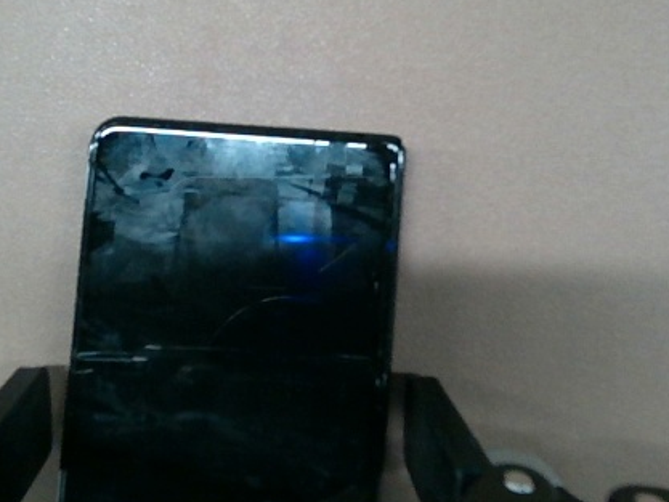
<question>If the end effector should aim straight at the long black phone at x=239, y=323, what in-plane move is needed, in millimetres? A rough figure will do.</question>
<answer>right 3 millimetres, up 27 millimetres</answer>
